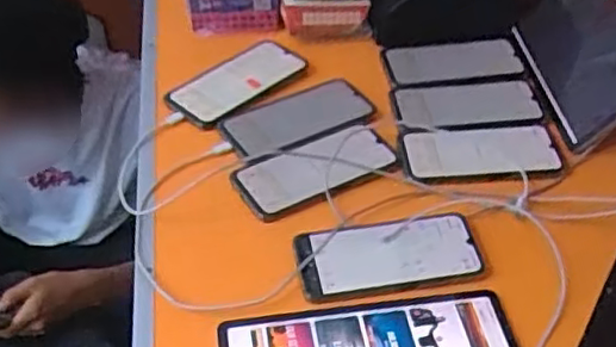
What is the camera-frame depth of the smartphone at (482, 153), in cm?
80.7
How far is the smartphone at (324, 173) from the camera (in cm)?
78.8
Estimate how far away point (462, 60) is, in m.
0.91
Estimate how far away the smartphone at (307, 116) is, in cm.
84.8
